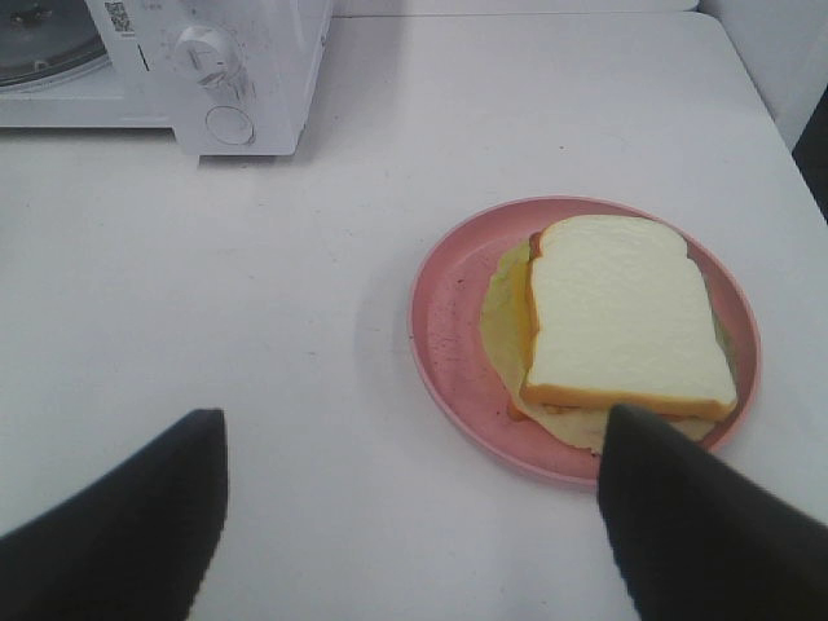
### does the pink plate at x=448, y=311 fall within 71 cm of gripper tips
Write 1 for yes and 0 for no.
1

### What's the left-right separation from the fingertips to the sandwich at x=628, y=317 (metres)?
right 0.127 m

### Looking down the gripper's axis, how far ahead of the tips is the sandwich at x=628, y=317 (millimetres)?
234 mm

